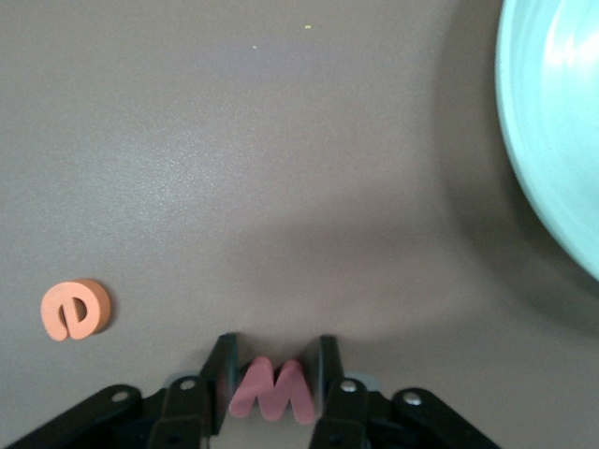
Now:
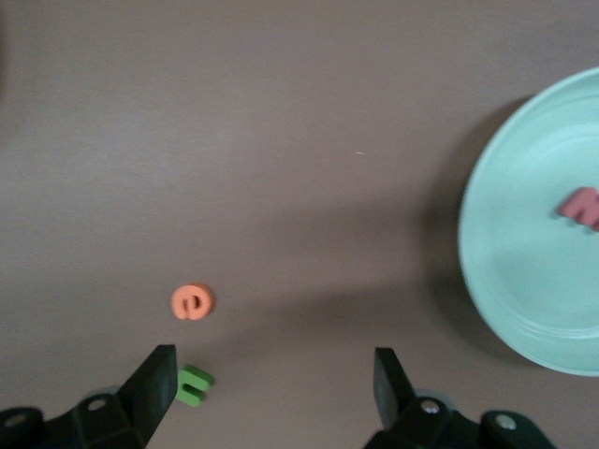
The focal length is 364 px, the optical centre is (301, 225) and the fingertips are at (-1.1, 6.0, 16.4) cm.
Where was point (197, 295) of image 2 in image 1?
[81, 298]
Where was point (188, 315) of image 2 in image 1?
[68, 332]
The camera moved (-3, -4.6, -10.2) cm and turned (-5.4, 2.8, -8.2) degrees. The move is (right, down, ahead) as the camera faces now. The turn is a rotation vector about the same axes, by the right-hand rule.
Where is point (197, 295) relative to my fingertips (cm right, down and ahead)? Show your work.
Match in image 1: (81, 298)
Lens distortion: small
Corrected for the turn = (81, 298) rotated by (5.4, -2.8, 8.2) degrees = (52, 231)
Shift in x = 52 - 197 = -145 px
Pixels from centre = 52 - 301 = -249 px
Depth = (focal length * move right - pixels from centre * move ahead) / shift = (364 * (-3) - (-249) * (-10.2)) / (-145) = (-1092 - 2539.8) / (-145) = -3631.8 / (-145) = 25.0 cm
Right of the camera = (x - centre x) * depth / focal length = (197 - 301) * 25.0 / 364 = -7.1 cm
Down from the camera = (y - centre y) * depth / focal length = (295 - 225) * 25.0 / 364 = 4.8 cm
From the fingertips = (right, down, depth) - fingertips = (-7.1, 4.8, 25.0) - (-1.1, 6.0, 16.4) = (-6.0, -1.2, 8.6) cm
Between the fingers? no
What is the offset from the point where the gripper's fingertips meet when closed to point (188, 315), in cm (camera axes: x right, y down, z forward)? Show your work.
Match in image 1: (68, 332)
Lens distortion: small
Corrected for the turn = (68, 332) rotated by (5.4, -2.8, 8.2) degrees = (36, 263)
Shift in x = 36 - 188 = -152 px
Pixels from centre = 36 - 301 = -265 px
Depth = (focal length * move right - pixels from centre * move ahead) / shift = (364 * (-3) - (-265) * (-10.2)) / (-152) = (-1092 - 2703) / (-152) = -3795 / (-152) = 25.0 cm
Right of the camera = (x - centre x) * depth / focal length = (188 - 301) * 25.0 / 364 = -7.8 cm
Down from the camera = (y - centre y) * depth / focal length = (315 - 225) * 25.0 / 364 = 6.2 cm
From the fingertips = (right, down, depth) - fingertips = (-7.8, 6.2, 25.0) - (-1.1, 6.0, 16.4) = (-6.7, 0.2, 8.6) cm
Between the fingers? no
